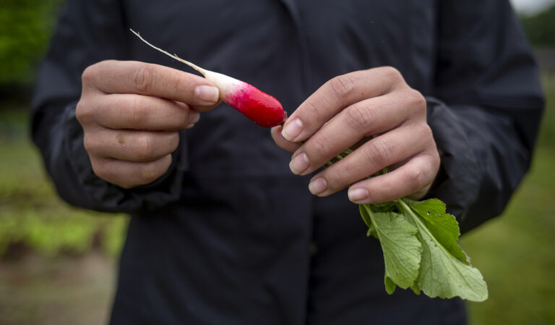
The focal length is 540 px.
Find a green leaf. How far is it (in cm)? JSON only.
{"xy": [444, 267], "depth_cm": 30.6}
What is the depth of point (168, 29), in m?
0.359
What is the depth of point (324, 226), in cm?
36.8
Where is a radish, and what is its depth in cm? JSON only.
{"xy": [239, 95], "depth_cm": 31.5}
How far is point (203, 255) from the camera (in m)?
0.374
